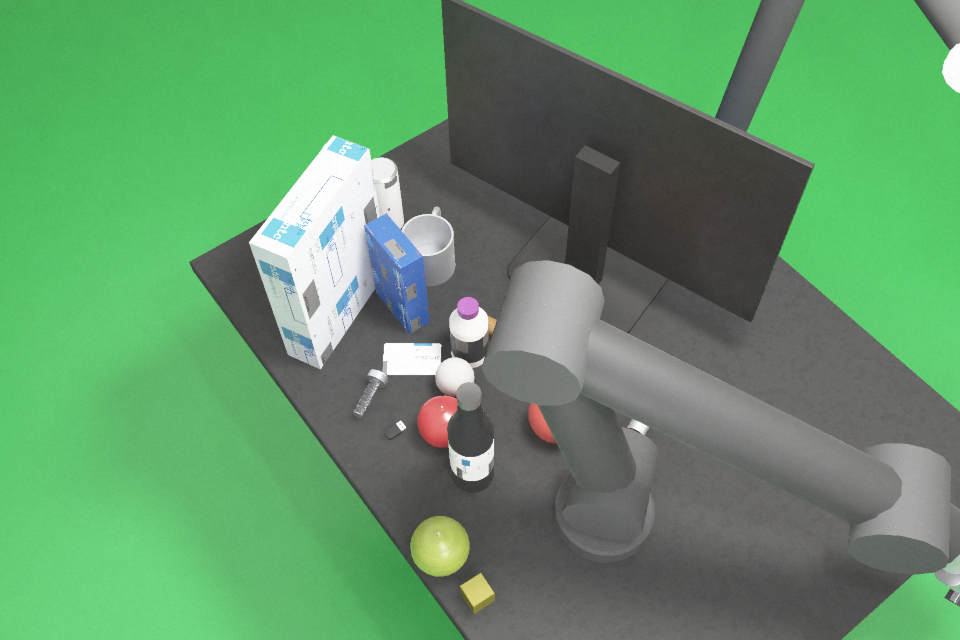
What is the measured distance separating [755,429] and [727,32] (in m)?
2.147

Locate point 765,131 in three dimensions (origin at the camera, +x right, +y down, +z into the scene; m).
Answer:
(0.773, -0.510, 2.663)

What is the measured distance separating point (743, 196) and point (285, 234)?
1.892 feet

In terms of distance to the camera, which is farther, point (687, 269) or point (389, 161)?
point (389, 161)

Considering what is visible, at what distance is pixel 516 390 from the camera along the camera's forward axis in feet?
3.259

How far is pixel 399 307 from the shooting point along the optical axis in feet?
4.806

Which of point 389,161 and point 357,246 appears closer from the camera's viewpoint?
point 357,246

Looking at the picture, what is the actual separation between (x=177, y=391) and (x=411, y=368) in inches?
38.93

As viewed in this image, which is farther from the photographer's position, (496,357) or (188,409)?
(188,409)

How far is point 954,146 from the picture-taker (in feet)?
8.607

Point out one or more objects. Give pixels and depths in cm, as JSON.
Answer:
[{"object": "plug", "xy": [394, 430], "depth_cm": 140.1}, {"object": "bottle", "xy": [469, 332], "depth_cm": 138.8}]

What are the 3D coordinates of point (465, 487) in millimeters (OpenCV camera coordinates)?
(-20, 229, 1345)

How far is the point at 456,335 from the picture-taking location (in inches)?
55.05

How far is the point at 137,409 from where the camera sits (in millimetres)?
2228

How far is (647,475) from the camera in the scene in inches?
47.85

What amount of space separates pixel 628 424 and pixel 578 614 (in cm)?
28.5

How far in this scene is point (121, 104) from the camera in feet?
9.036

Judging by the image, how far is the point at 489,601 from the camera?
1.262 metres
